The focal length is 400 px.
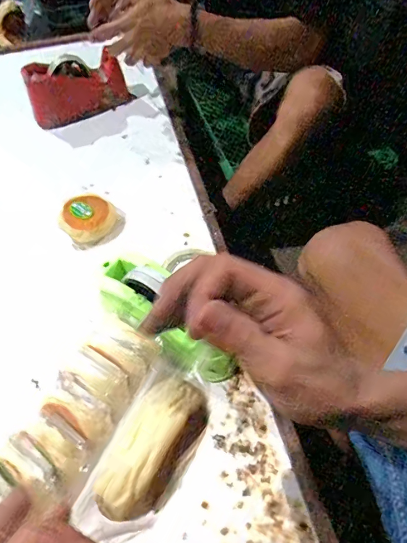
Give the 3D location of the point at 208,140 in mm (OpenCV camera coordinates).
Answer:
(11, -316, 972)

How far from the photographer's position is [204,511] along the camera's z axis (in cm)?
44.6

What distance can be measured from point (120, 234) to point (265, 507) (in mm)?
449

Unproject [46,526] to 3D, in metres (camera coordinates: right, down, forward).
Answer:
(-0.064, 0.105, 0.166)

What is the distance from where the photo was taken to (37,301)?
62.8cm

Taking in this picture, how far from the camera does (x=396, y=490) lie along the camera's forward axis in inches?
16.13

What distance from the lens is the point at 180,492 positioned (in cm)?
45.8

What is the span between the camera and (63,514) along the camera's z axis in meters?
0.17

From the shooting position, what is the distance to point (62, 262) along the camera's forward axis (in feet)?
2.17

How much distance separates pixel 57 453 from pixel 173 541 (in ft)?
0.51

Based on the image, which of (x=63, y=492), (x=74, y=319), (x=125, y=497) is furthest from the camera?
(x=74, y=319)

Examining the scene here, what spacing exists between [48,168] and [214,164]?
40.1 centimetres

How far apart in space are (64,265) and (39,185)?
7.62 inches

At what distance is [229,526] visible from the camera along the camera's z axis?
438mm

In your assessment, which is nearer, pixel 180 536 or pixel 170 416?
pixel 170 416

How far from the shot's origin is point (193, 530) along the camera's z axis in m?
0.43

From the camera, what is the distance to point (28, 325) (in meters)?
0.61

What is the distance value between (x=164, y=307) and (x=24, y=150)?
0.69 metres

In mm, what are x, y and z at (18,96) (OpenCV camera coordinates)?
(-391, -369, 852)

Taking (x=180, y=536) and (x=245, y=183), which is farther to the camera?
(x=245, y=183)

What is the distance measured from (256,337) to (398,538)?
0.33 meters

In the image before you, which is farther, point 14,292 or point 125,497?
point 14,292

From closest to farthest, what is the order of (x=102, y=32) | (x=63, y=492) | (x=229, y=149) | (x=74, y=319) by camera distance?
(x=63, y=492)
(x=74, y=319)
(x=102, y=32)
(x=229, y=149)
